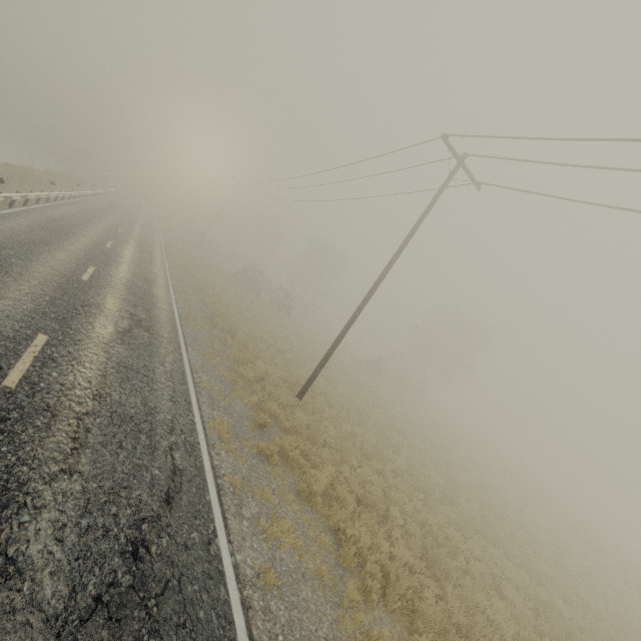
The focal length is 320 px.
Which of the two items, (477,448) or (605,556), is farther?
(477,448)

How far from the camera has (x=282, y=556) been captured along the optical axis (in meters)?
5.98

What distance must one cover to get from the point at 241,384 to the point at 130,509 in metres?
7.28

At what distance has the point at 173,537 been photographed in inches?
188

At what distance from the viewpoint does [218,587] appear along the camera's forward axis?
4.55m

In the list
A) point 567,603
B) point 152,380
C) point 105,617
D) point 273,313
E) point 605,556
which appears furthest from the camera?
point 273,313

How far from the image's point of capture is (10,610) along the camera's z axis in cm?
306

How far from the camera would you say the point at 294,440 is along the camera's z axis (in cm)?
995

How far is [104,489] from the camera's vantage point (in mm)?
4770

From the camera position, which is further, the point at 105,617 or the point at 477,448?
the point at 477,448

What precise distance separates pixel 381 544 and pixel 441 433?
23894 millimetres

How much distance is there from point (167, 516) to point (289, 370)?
12766 mm

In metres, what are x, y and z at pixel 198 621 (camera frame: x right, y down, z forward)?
(-1.52, 3.75, 4.00)

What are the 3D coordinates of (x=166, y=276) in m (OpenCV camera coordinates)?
(-9.77, -2.77, 20.38)

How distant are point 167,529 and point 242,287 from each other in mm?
34460

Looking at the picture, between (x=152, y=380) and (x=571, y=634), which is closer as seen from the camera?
(x=152, y=380)

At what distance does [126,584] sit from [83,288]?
986 centimetres

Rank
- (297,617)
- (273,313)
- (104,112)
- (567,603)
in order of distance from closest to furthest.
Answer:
(297,617), (567,603), (273,313), (104,112)

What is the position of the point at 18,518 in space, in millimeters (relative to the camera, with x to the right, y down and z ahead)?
(-3553, 2328, 3771)

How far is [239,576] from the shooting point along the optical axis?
5039mm

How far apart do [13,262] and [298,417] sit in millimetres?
10040

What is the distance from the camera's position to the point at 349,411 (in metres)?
17.8
